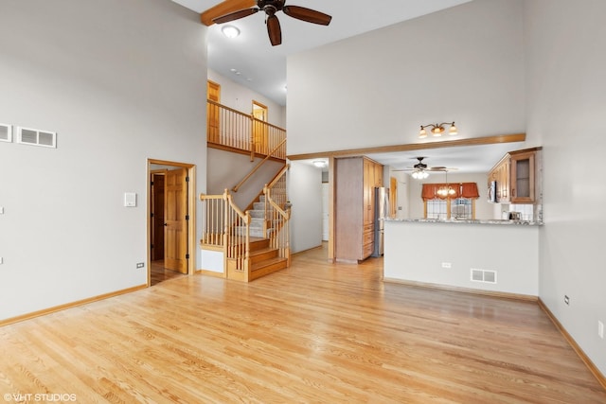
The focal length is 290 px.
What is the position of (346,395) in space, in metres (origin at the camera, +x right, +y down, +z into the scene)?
(0.31, 1.39, 2.04)

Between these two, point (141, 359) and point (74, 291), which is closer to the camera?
point (141, 359)

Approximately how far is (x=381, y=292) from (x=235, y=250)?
2.64 meters

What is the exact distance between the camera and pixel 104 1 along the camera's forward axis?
416 cm

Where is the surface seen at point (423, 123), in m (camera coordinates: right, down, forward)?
(2.37, -1.54, 5.59)

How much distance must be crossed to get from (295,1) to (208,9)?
170cm

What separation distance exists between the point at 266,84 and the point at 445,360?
8.84 meters

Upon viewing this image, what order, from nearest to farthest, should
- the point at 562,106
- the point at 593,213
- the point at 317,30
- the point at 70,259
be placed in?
the point at 593,213 → the point at 562,106 → the point at 70,259 → the point at 317,30

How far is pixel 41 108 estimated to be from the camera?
11.6ft

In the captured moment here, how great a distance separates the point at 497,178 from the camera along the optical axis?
6.68 meters

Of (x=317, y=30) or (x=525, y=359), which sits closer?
(x=525, y=359)

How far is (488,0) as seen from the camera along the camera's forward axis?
16.4 feet

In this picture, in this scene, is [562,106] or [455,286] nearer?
[562,106]

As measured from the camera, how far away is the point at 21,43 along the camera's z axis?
3379 millimetres

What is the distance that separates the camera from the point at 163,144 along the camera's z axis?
195 inches

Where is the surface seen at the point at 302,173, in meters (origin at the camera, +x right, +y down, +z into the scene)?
(-0.01, -0.77, 7.76)

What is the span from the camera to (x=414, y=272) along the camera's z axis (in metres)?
4.86

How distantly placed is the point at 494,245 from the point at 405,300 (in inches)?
63.3

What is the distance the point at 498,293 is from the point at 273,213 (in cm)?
451

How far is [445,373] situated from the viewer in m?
2.31

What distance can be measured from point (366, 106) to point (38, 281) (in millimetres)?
6152

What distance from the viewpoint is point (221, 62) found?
781cm

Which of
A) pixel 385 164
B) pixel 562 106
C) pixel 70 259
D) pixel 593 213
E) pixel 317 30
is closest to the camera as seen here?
pixel 593 213
